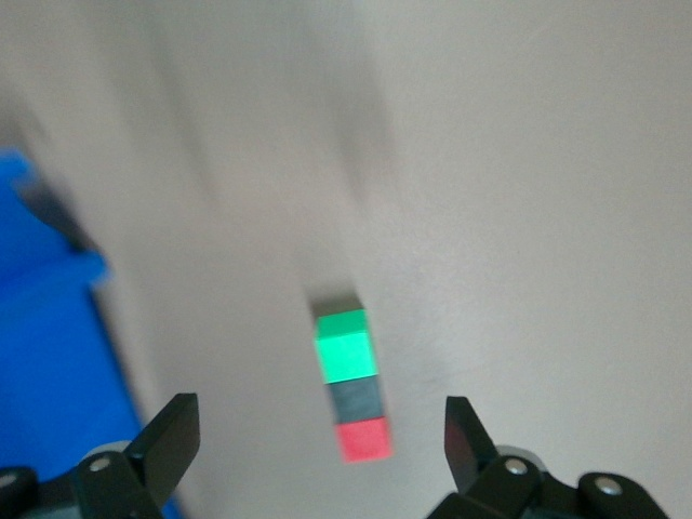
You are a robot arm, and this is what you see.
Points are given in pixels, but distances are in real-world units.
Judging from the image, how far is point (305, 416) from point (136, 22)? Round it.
That's roughly 30 centimeters.
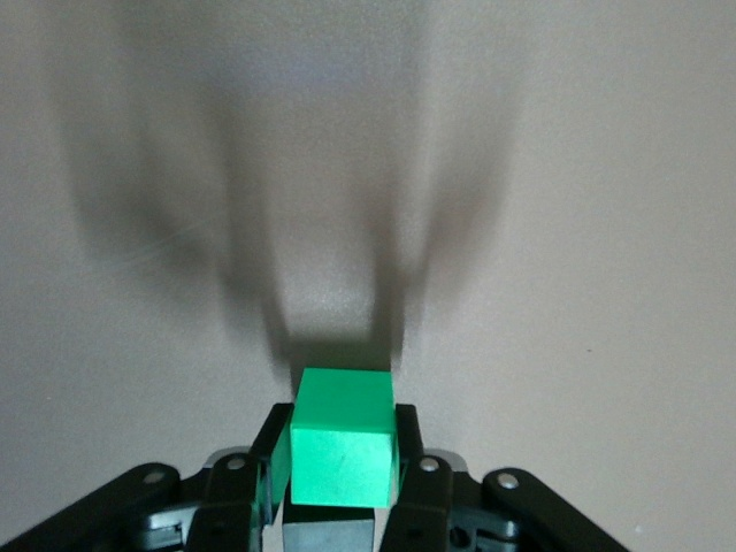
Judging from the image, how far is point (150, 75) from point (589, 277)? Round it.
That's roughly 16 centimeters.
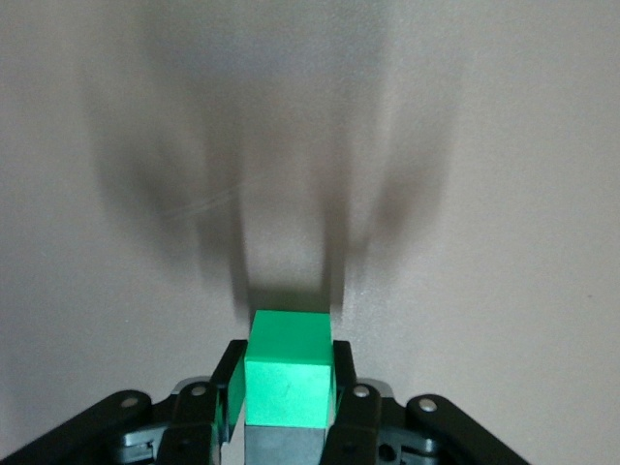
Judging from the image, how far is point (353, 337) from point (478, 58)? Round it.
That's roughly 13 centimeters.
